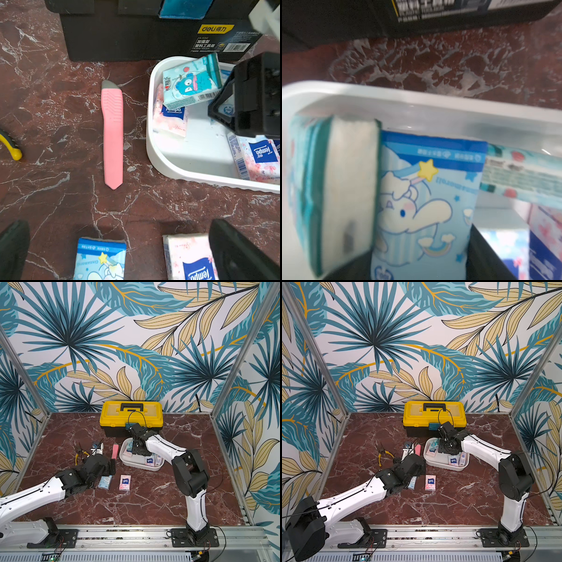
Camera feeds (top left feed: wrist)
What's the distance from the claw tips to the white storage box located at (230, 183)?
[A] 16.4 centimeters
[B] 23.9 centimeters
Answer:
[A] 16.4 centimeters
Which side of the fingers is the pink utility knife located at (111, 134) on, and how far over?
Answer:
0.9 centimeters to the left
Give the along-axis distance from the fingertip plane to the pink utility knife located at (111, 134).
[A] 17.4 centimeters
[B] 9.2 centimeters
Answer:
[A] 17.4 centimeters
